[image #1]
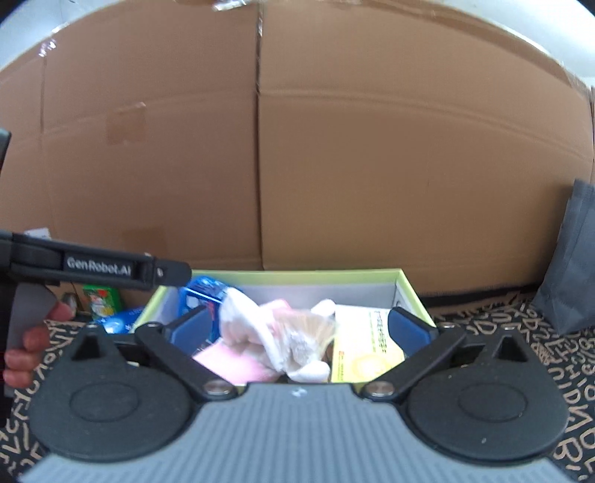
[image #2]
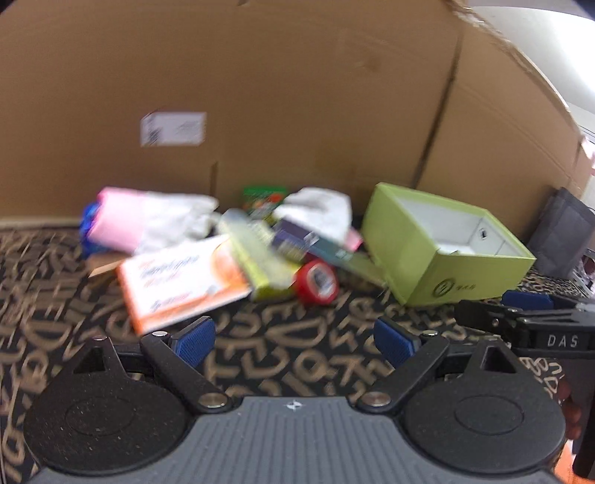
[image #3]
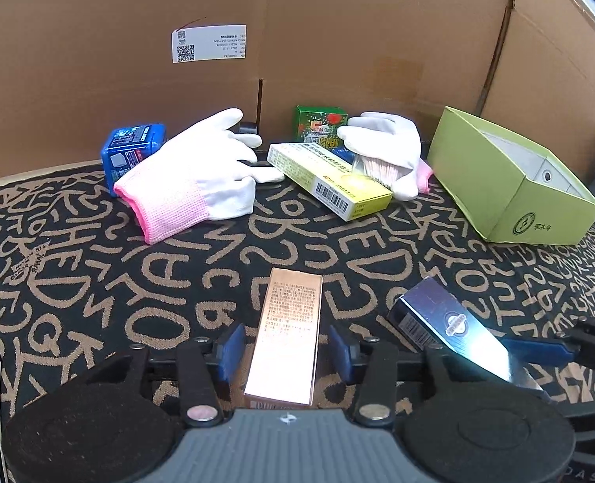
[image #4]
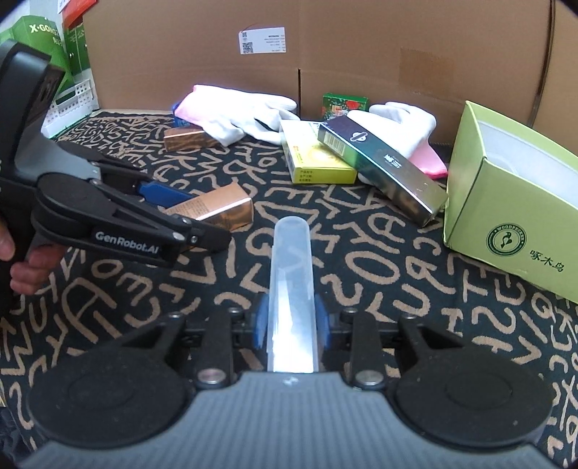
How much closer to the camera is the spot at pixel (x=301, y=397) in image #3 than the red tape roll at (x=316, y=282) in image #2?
6.6 inches.
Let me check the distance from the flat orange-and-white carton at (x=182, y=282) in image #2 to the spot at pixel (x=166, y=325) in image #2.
1.6 inches.
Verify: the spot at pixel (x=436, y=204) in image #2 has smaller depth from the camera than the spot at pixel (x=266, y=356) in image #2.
No.
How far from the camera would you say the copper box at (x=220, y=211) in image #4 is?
7.7 inches.
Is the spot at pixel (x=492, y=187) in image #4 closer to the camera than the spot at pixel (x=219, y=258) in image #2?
Yes.
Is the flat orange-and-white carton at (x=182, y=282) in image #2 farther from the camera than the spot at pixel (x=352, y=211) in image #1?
No.
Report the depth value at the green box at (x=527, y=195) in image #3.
8.5 inches.
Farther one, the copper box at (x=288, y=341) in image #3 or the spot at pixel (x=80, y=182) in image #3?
The spot at pixel (x=80, y=182) in image #3.
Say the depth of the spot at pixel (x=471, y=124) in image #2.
15.0 inches.
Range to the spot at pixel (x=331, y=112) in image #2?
13.0 inches.
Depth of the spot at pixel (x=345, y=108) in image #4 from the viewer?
12.7 inches.
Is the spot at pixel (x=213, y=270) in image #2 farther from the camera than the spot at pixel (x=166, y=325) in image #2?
Yes.
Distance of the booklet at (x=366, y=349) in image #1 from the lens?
9.9 inches.
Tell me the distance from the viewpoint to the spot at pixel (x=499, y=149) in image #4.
9.1 inches.
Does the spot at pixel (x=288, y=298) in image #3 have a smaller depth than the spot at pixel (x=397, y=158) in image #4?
Yes.
